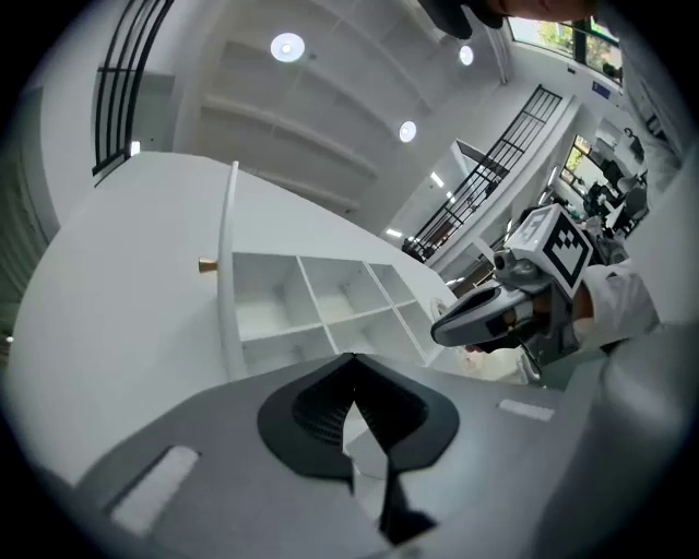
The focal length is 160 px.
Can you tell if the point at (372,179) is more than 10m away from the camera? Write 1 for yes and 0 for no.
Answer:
0
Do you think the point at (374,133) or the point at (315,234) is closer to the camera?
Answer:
Looks like the point at (315,234).
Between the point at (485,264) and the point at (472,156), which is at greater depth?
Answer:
I'd go with the point at (485,264).
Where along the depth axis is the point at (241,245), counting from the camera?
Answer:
Somewhere near 0.81m.
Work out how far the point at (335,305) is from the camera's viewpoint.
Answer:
About 0.91m.
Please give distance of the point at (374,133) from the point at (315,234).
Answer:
About 4.33m.
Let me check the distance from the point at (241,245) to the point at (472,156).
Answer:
About 6.17m apart.
